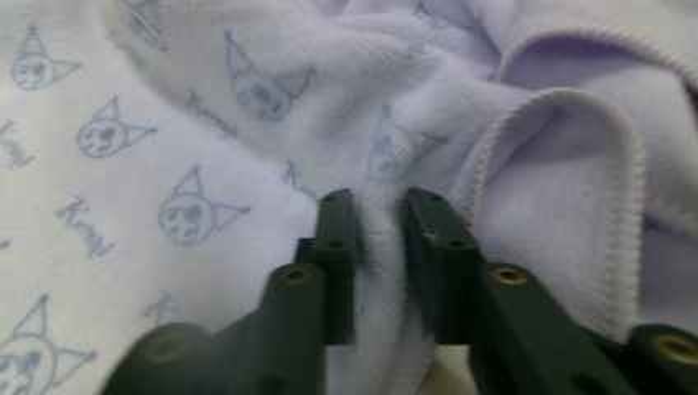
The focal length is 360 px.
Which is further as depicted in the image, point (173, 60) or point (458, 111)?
point (173, 60)

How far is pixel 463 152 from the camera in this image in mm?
110

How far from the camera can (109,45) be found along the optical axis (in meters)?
0.162

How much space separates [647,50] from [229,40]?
5.77 inches

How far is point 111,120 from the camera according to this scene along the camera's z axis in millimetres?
141

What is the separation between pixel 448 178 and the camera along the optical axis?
0.110 metres

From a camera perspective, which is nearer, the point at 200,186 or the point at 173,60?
the point at 200,186

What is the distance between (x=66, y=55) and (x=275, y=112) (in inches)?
4.21

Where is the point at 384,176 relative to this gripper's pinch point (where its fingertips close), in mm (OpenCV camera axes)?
(2, -13, -2)

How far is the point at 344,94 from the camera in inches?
5.26

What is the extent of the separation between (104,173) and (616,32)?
166 millimetres

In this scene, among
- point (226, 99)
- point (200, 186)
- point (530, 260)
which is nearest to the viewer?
point (530, 260)

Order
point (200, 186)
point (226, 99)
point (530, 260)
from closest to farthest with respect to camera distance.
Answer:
1. point (530, 260)
2. point (200, 186)
3. point (226, 99)

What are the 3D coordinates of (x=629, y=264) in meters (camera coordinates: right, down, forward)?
(0.066, 0.016, 0.083)

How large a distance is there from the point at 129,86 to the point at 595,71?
171mm

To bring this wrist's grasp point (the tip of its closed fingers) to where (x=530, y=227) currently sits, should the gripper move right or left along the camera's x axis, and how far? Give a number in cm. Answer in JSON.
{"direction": "right", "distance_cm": 4.1}

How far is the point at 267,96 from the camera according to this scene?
144 millimetres

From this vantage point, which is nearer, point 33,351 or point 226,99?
point 33,351

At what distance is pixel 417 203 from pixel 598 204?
0.151 ft

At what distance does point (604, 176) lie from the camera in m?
0.092

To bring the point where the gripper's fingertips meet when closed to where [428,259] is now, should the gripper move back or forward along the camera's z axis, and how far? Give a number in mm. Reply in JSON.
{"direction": "back", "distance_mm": 35}

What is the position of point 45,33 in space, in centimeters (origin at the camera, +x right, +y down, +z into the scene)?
(-14.3, -7.7, 16.8)

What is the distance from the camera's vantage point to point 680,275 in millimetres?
94

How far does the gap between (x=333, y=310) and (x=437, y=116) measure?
0.069 meters

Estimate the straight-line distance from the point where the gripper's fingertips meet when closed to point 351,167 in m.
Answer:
0.020

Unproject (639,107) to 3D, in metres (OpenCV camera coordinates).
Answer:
(0.077, -0.024, 0.094)

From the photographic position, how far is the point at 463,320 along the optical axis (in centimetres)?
7.3
